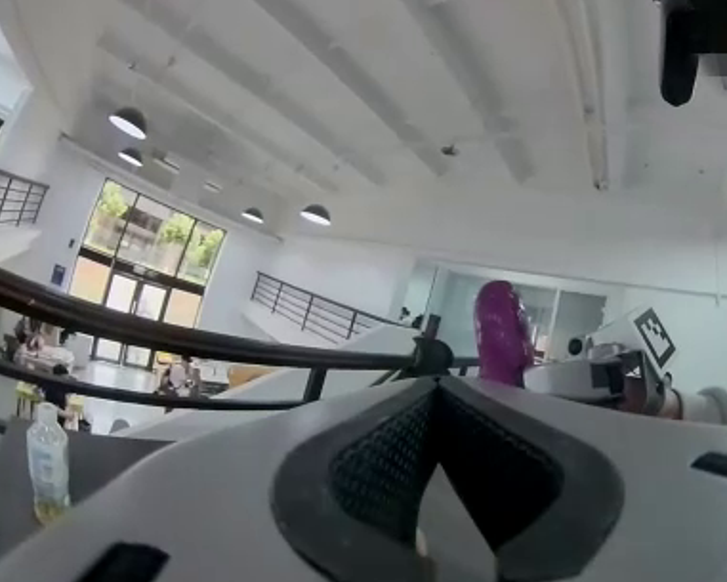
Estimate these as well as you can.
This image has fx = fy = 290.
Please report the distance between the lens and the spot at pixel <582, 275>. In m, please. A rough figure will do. Around 3.03 m.
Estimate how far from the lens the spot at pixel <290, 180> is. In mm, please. Around 6528 mm.
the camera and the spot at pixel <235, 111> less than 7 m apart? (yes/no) Yes.
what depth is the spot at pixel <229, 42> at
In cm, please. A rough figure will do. Around 302 cm.
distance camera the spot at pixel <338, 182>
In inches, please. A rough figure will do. Around 246 in.
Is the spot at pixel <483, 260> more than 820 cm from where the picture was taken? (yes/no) No.
